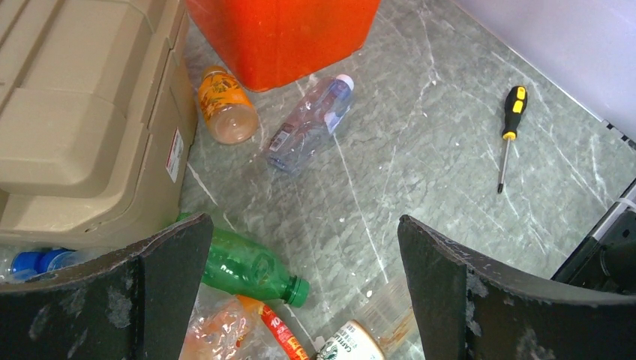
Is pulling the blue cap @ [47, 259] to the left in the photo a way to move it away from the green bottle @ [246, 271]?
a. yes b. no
a
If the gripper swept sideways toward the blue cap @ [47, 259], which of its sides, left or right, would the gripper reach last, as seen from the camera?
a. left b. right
a
